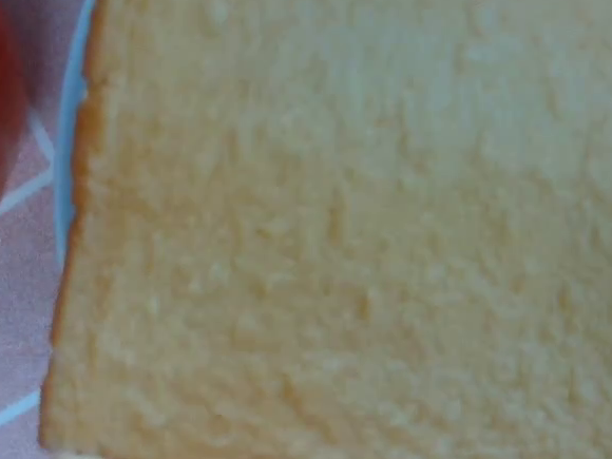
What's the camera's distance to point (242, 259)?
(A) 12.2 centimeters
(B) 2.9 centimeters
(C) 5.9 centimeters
A
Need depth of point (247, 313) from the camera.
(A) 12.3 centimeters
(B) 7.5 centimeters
A
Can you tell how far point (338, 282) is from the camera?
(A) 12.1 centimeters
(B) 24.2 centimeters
A
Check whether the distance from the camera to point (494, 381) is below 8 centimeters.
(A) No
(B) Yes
A
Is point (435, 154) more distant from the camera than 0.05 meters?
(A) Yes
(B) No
A
